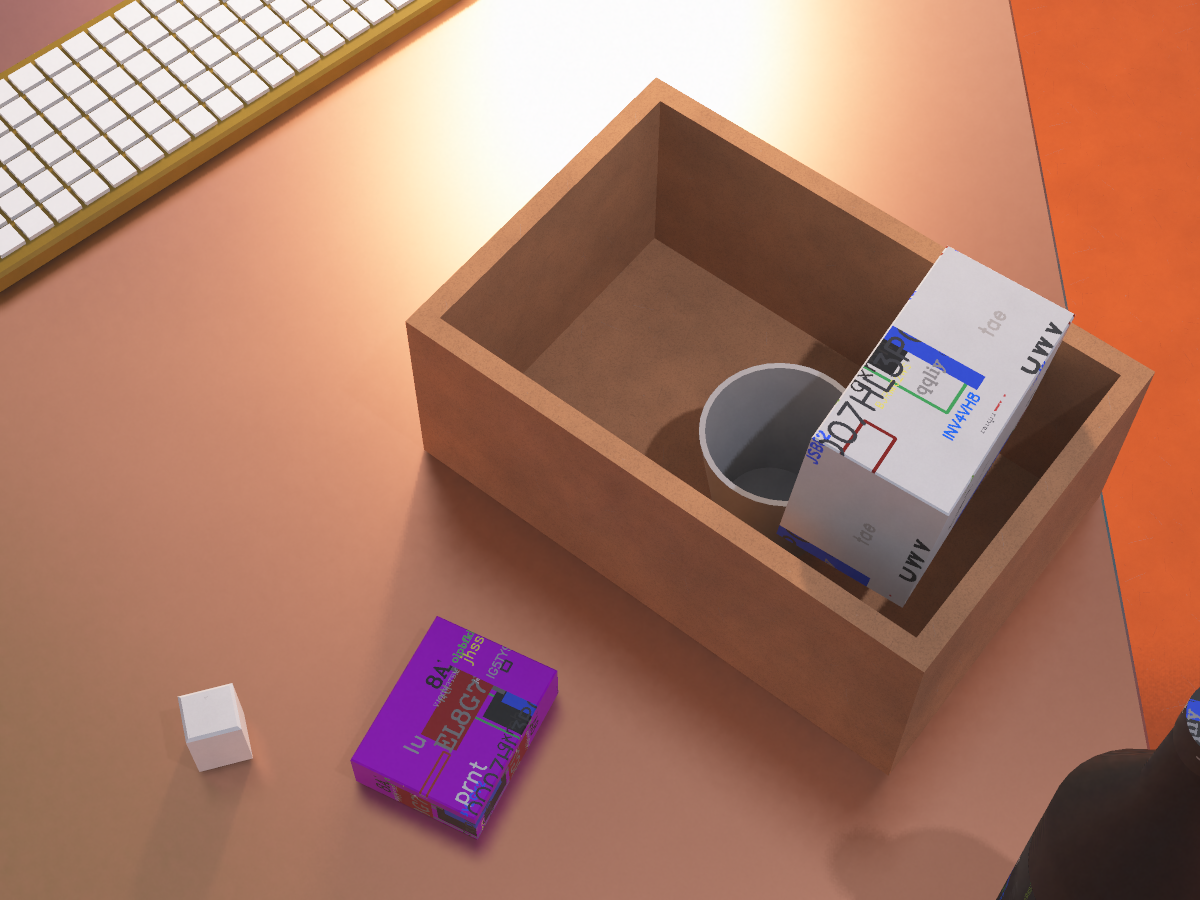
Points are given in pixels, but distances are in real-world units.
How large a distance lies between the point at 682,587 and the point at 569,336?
0.19 m

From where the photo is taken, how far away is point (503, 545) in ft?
3.32

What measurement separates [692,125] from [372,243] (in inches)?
8.40

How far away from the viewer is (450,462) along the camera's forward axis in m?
1.03

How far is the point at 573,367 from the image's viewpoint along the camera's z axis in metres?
1.07

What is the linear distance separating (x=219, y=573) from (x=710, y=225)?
32.4cm

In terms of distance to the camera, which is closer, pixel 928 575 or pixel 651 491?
pixel 651 491

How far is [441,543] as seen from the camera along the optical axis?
39.85 inches

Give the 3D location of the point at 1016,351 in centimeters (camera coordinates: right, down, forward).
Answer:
(18.9, -4.5, 88.1)

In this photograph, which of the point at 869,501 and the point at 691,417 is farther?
the point at 691,417

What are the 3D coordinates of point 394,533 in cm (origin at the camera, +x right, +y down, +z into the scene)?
(-10.8, 4.4, 101.5)

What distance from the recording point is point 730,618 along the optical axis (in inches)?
36.87

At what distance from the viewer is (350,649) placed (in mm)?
980

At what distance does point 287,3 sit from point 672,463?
15.52 inches

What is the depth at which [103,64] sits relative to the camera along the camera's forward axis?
3.810ft

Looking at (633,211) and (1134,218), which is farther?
(1134,218)

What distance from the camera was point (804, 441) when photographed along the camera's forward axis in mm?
1005

